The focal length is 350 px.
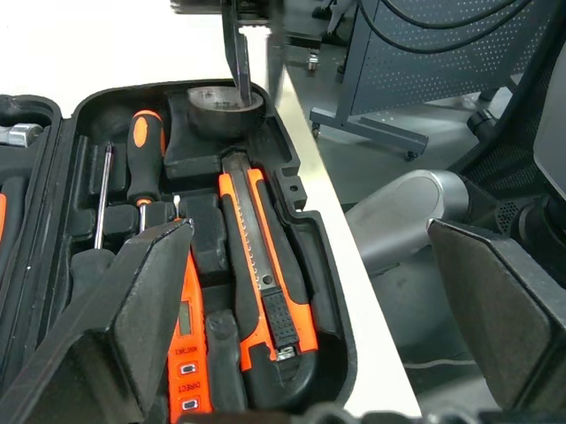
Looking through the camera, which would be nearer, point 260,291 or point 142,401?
point 142,401

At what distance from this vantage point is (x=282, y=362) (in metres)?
0.161

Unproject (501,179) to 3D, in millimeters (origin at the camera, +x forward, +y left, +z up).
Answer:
(551, -347, 51)

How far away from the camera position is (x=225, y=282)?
0.193 meters

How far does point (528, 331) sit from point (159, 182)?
21.0cm

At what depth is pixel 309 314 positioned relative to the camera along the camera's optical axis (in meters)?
0.173

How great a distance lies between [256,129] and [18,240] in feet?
0.514

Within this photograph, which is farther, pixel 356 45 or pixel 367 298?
pixel 356 45

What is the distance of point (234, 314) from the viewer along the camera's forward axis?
0.577 feet

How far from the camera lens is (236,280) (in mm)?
183

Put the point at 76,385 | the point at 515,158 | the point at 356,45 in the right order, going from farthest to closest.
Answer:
the point at 356,45, the point at 515,158, the point at 76,385

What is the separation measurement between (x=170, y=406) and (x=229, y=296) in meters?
0.061

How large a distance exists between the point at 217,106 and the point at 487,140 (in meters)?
0.505

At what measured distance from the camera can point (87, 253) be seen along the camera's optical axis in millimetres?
176

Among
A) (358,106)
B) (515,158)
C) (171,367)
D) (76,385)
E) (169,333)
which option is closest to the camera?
(76,385)

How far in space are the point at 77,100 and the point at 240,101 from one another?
0.429 ft

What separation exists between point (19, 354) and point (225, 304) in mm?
91

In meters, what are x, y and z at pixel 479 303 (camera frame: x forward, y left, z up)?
(0.077, -0.044, -0.020)

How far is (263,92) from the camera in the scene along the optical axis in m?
0.269

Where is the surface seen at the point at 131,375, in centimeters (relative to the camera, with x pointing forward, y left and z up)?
(6.4, 2.8, -3.1)

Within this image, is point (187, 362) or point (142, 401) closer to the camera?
point (142, 401)

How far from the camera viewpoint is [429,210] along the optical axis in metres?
0.394

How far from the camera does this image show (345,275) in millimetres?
205
